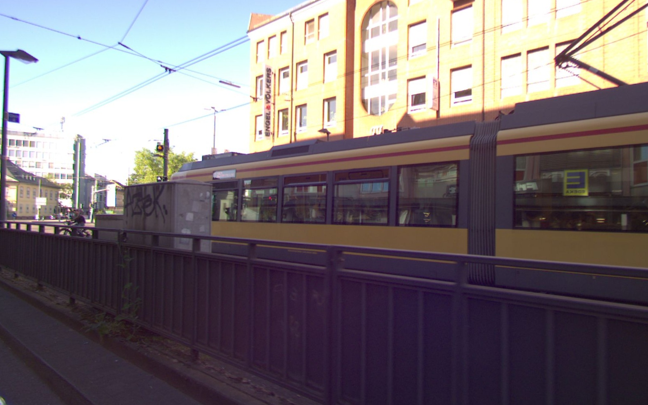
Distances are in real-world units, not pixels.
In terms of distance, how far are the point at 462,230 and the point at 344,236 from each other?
280 centimetres

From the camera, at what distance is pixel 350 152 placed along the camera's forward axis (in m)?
9.49

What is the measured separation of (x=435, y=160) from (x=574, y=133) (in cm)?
237

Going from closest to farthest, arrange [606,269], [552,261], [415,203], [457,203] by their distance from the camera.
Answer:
1. [606,269]
2. [552,261]
3. [457,203]
4. [415,203]

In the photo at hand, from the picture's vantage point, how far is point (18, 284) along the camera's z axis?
6.60 metres

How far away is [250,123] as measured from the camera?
34.8 m

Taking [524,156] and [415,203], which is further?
[415,203]

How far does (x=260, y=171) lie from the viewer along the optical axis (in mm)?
11547

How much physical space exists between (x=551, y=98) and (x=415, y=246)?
11.6ft

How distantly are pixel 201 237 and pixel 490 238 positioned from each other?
5401 mm

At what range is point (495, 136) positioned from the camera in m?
7.47

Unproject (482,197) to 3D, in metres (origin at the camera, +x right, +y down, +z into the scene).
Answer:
(2.90, -0.08, 7.43)

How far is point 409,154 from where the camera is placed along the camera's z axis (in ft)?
27.6

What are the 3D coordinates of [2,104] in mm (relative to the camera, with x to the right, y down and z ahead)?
(-6810, -2027, 8639)

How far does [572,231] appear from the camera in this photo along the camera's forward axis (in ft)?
20.8

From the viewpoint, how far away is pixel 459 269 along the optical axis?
7529 millimetres

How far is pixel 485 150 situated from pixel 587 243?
2214 millimetres

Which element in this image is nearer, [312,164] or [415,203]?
[415,203]

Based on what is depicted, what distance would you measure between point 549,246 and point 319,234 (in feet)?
16.4

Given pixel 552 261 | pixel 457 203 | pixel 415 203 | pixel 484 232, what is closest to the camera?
pixel 552 261

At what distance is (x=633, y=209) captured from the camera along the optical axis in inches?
237

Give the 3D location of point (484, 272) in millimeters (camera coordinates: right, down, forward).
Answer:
(2876, 1224, 7304)
